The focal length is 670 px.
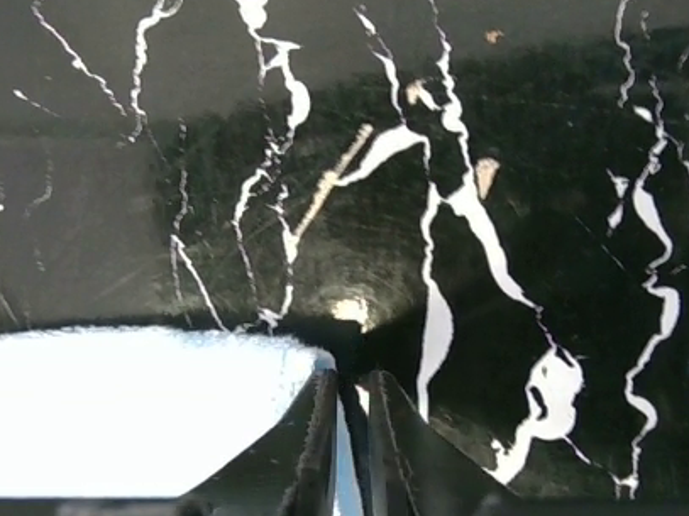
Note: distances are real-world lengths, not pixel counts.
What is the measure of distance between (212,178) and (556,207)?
8.1cm

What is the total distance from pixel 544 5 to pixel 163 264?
0.11 m

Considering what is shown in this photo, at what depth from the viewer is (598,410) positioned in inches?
5.43

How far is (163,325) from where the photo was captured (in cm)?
17.5

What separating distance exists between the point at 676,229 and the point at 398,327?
6.1cm

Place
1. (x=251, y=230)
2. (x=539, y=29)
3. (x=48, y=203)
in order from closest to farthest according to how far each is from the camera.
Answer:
1. (x=539, y=29)
2. (x=251, y=230)
3. (x=48, y=203)

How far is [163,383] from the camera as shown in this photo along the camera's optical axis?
0.17 metres

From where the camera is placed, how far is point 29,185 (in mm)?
184

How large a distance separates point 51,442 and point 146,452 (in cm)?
3.3

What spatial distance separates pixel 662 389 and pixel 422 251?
58mm

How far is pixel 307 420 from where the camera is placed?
0.11 metres

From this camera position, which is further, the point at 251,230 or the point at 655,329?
the point at 251,230

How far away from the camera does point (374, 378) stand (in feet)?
0.46

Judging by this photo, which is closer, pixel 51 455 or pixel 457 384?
pixel 457 384

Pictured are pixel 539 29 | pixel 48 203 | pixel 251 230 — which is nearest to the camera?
pixel 539 29

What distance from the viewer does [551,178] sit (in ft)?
0.44

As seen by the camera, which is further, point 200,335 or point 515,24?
point 200,335

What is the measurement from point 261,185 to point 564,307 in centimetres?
7.4

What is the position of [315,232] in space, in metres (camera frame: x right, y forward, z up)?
(-0.007, 0.155, 0.006)

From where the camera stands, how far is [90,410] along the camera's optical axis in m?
0.18

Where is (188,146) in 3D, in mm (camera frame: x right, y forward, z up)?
(-38, 164, 27)

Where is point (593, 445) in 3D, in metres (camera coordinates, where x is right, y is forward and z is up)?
(0.054, 0.140, -0.041)

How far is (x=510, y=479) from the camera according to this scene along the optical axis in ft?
0.48
